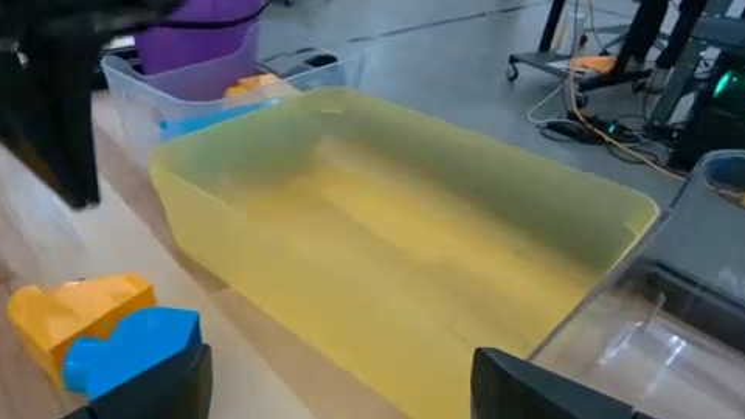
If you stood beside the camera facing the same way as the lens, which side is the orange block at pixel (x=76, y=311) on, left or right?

left

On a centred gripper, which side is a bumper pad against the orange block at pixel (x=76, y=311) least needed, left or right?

right

